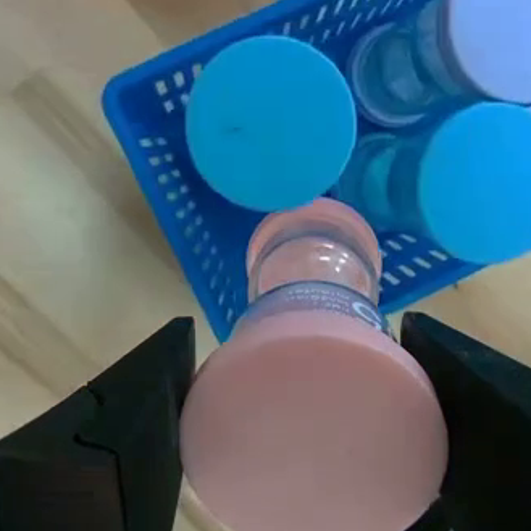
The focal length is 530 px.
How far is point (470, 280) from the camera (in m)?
0.26
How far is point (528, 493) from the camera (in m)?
0.06
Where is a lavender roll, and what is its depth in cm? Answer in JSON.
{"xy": [525, 26], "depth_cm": 13.6}
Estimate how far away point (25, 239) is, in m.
0.23
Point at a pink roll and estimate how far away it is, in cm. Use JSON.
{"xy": [313, 412], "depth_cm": 7.7}
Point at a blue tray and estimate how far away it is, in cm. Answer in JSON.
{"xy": [168, 210], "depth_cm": 17.5}
